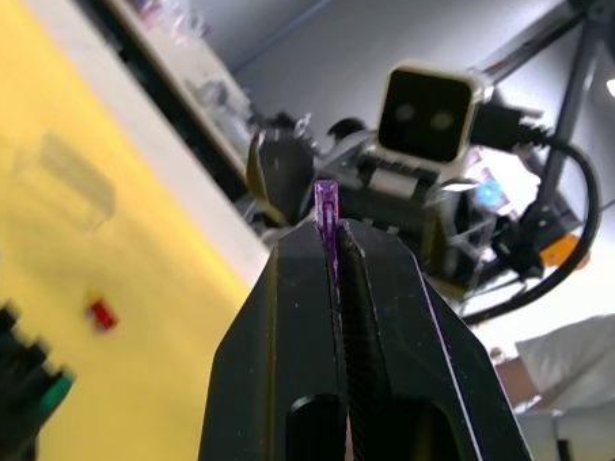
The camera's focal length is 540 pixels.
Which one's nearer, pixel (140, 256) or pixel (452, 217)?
pixel (452, 217)
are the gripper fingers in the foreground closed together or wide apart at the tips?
closed together
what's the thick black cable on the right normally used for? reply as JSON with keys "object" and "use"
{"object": "black cable", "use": "carrying power or signals"}
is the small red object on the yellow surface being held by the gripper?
No, it's lying on the yellow surface away from the gripper.
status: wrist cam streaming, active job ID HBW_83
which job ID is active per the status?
HBW_83
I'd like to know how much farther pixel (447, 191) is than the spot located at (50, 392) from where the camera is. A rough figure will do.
about 63 millimeters
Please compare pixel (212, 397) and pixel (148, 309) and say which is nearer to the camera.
pixel (212, 397)
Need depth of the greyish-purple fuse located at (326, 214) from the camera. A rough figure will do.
about 99 millimeters
